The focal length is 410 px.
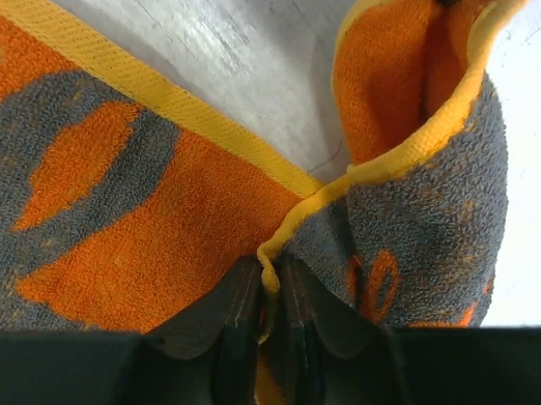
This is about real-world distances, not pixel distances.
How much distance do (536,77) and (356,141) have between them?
0.096 m

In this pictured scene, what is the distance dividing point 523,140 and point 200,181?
0.144 m

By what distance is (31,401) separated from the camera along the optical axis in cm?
2.9

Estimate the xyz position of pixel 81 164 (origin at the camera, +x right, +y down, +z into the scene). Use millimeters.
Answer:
(-57, -11, 122)

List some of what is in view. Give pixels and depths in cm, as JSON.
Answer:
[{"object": "orange towel", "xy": [130, 231], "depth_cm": 13.3}]

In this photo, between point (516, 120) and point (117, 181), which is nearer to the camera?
point (117, 181)

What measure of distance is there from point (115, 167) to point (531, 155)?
176 millimetres

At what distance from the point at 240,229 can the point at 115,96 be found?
6.0cm

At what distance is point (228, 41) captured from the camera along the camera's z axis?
0.439ft

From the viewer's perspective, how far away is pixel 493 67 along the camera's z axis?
165mm

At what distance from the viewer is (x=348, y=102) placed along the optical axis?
134mm

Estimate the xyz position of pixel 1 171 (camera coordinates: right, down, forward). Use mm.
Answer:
(-77, -9, 116)

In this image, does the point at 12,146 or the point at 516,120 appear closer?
the point at 12,146

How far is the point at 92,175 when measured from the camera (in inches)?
4.87

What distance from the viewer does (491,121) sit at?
103 mm

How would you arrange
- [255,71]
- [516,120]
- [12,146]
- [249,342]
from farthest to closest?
[516,120], [255,71], [12,146], [249,342]

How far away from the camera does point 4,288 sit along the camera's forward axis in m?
0.126

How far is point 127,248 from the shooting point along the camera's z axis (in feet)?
0.441
